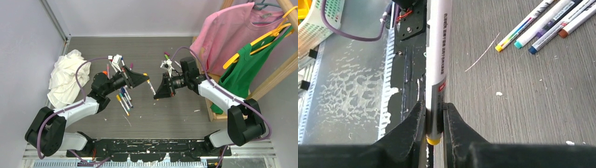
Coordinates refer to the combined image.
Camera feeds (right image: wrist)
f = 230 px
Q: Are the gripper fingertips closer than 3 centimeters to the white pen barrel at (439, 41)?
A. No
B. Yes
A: A
